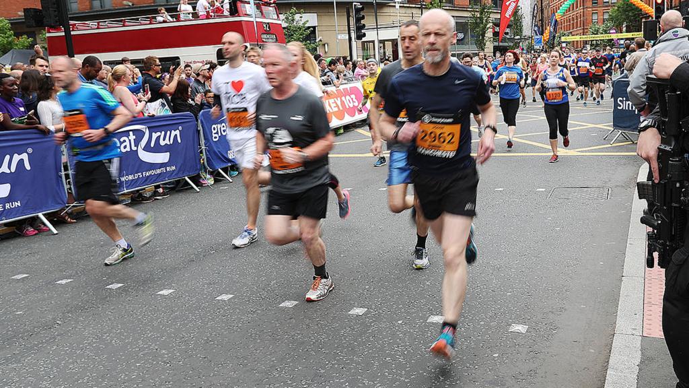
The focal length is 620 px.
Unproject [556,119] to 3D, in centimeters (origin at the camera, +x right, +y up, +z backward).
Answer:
(355, 124, -1043)

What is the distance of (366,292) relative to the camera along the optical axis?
485cm

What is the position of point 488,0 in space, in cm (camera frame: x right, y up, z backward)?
(1711, 2304, -7431)

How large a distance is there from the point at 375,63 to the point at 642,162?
4801 mm

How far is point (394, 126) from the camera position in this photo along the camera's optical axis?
13.6 feet

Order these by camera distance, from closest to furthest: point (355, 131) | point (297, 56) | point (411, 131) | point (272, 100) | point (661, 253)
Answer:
point (661, 253) → point (411, 131) → point (272, 100) → point (297, 56) → point (355, 131)

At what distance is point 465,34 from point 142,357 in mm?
68350

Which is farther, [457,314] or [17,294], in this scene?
[17,294]

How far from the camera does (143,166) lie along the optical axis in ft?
30.0

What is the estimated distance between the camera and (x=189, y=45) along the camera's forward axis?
20031 mm

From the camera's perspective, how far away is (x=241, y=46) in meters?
6.53

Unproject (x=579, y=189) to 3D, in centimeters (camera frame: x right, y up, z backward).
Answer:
(304, 6, -806)

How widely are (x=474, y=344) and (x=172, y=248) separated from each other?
3770 mm

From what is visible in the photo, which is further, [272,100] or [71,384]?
[272,100]

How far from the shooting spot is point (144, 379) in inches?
141

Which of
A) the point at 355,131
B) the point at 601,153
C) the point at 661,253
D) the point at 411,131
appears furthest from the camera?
the point at 355,131

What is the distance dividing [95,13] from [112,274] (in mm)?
48087

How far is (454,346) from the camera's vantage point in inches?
142

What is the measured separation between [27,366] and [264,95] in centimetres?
240

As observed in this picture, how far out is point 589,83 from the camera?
76.5 ft

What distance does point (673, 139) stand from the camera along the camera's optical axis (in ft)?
9.37

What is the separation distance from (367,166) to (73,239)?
534 centimetres

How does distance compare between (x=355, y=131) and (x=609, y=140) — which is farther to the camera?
(x=355, y=131)
